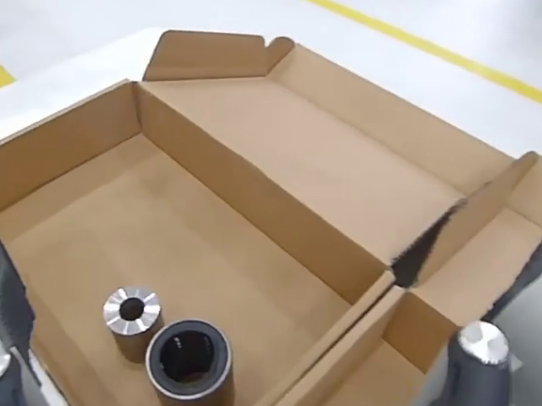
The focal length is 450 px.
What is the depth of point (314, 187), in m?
0.372
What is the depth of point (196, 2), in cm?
213.7
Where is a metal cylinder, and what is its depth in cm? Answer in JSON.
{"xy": [188, 357], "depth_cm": 29.3}
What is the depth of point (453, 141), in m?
0.483
